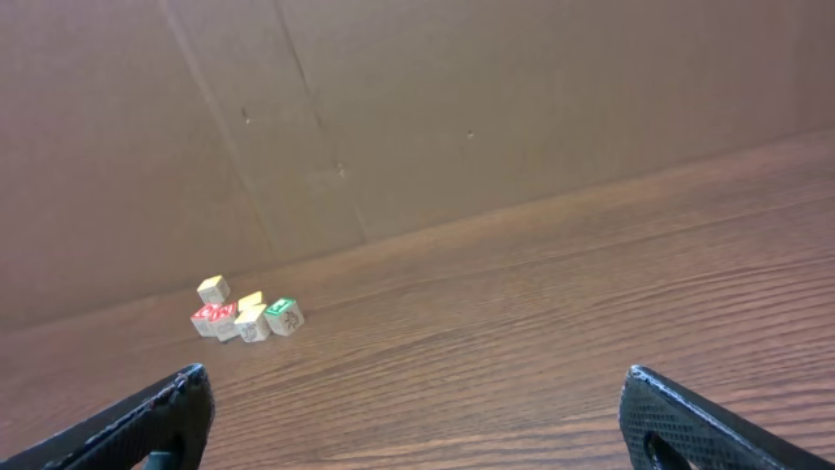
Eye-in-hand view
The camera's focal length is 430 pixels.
The block seen at (285, 319) lies ahead of the gripper tips, along the gripper axis, by 32.5 cm.
With respect to the fingers, the block seen at (285, 319) is located on the left.
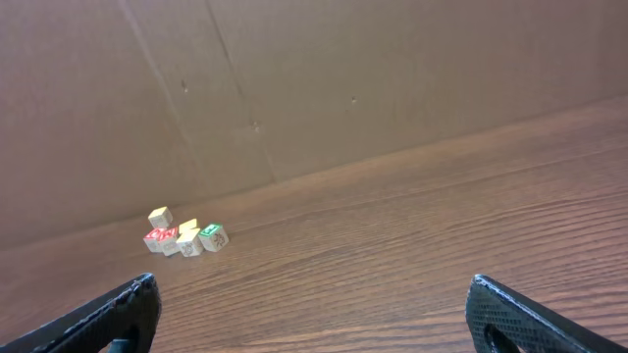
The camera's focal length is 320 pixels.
The cube seen at (188, 243) lies ahead of the gripper tips, along the gripper axis, by 32.6 cm.
With respect to the fingers, the cube seen at (188, 243) is located on the left.
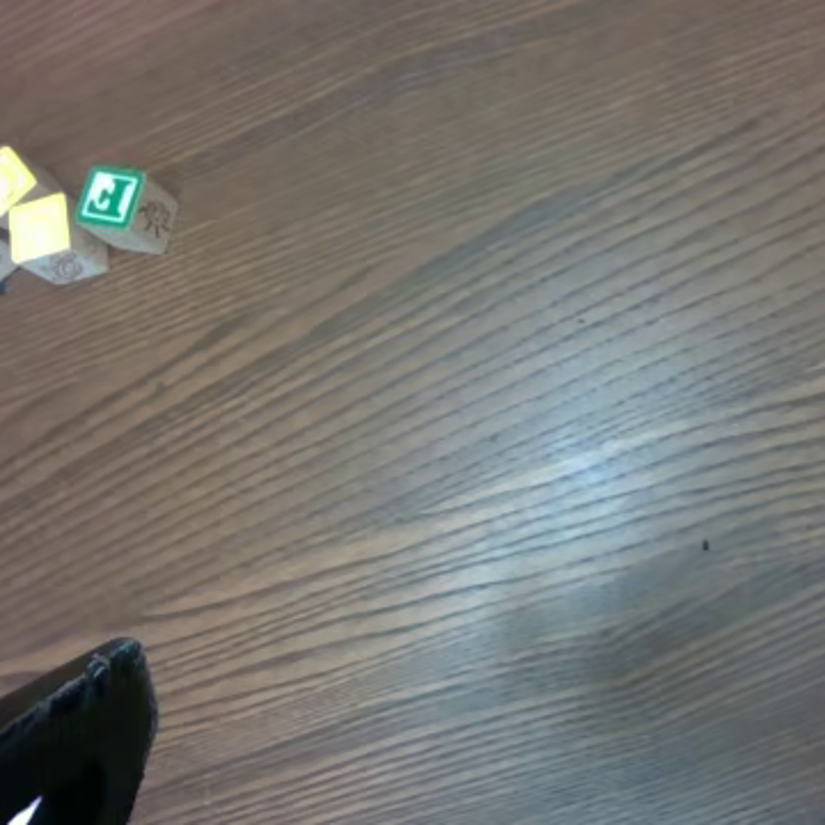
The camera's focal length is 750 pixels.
The block seen at (58, 250) lies ahead of the gripper tips, along the gripper axis, by 27.6 cm.
With respect to the fingers, the cube seen at (129, 207) is located on the left.
